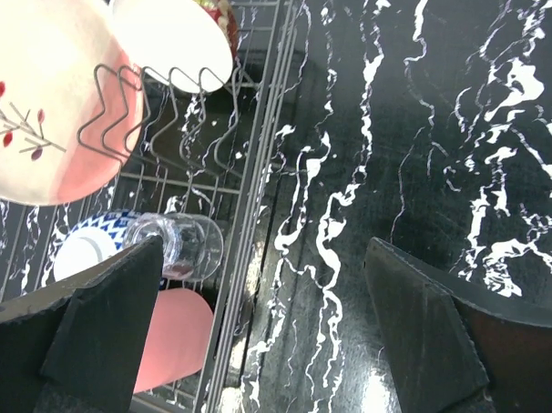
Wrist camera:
To remove the part of the pale round plate at 40,30 from the shot by discarding one half, right or left, which half goes?
=> Left.
Which image direction, right or left, takes a centred tool toward the red-flowered cream bowl at 174,21?
=> Left.
